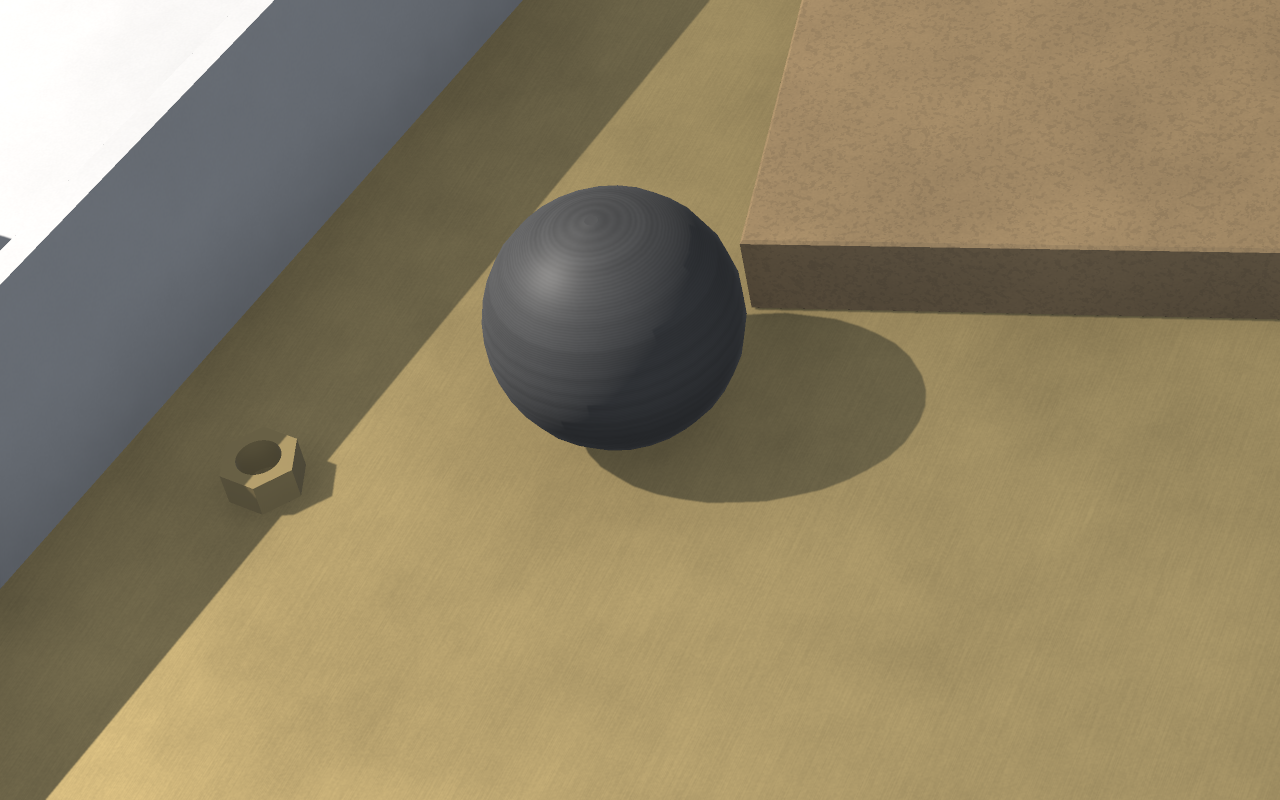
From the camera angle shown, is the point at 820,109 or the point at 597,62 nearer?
the point at 820,109

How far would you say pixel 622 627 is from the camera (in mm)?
734

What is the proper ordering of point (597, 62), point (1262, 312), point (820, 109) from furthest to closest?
point (597, 62)
point (820, 109)
point (1262, 312)

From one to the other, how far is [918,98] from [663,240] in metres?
0.11

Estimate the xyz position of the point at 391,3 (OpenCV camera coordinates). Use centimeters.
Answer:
(-7.1, -11.3, 85.8)

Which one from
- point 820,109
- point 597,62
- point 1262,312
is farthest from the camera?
point 597,62

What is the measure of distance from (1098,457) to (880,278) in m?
0.08

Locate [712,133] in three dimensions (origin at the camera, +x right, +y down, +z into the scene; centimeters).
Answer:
(2.1, -7.6, 85.9)

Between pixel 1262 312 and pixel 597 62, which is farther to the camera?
pixel 597 62

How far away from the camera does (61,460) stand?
0.79 meters

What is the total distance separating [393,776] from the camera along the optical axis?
713 millimetres

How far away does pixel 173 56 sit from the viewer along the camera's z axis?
3.022ft

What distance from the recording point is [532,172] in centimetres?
86.0

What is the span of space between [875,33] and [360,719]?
249 millimetres

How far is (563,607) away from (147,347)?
0.471ft

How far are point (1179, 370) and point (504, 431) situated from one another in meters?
0.17

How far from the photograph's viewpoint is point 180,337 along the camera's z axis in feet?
2.67

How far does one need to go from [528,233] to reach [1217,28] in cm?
20.5

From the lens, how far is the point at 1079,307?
78.1 cm

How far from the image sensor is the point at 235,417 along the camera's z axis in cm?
80.9

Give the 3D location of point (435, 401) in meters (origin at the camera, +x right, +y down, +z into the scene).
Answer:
(-0.054, 0.000, 0.801)

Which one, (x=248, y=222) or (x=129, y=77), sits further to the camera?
(x=129, y=77)

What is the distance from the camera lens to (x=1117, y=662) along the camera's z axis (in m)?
0.70
